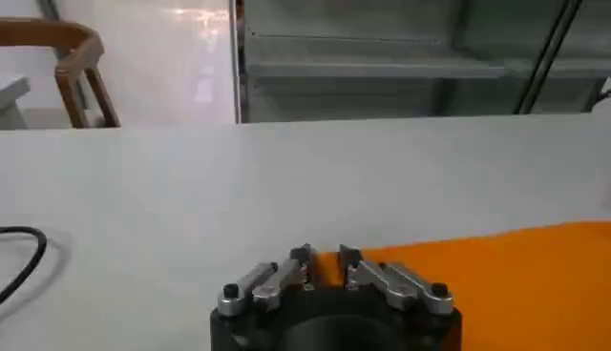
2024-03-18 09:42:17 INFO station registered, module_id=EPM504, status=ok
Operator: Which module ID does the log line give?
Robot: EPM504
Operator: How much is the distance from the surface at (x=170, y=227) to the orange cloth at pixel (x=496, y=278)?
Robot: Roughly 24.5 cm in a straight line.
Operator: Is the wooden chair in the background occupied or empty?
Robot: Empty
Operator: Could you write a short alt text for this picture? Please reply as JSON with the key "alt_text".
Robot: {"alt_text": "A robot gripper over a pale tabletop with an orange sheet of material on the right, and a wooden chair and grey shelving behind."}
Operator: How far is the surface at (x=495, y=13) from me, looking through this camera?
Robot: Close to 113.3 cm.
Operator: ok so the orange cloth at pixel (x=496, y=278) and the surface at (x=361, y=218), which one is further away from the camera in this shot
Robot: The surface at (x=361, y=218), I'd say.
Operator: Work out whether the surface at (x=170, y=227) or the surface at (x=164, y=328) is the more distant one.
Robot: The surface at (x=170, y=227).
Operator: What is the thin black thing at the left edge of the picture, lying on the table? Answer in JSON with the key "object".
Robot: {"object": "black cable"}
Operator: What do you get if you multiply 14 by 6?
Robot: 84
